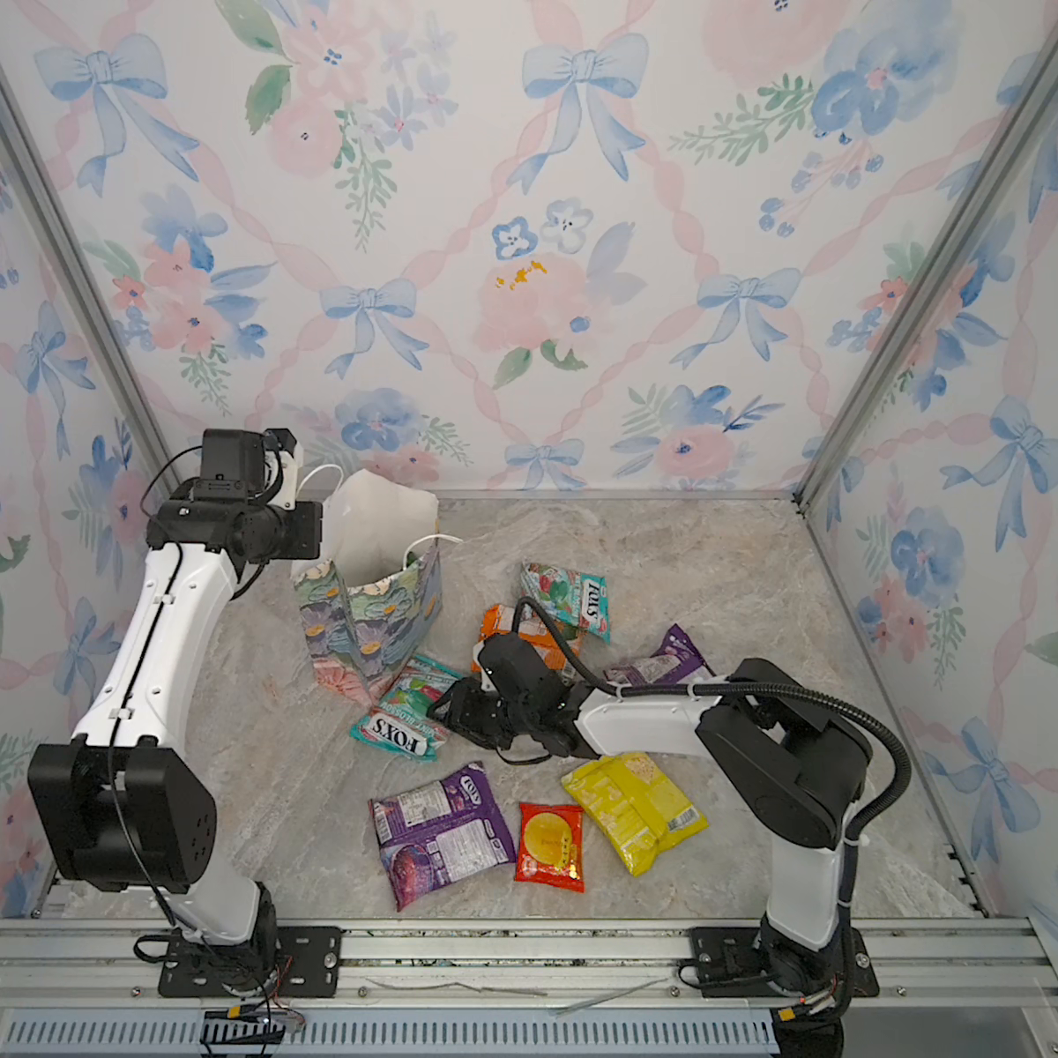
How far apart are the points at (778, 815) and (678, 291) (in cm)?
75.4
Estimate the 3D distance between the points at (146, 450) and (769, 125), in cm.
103.9
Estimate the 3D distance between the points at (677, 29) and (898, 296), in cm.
51.0
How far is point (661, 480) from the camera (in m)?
1.261
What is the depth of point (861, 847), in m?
0.546
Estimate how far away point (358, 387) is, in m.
1.096
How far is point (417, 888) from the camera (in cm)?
78.8
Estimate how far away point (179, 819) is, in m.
0.441
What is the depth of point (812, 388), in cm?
109.5
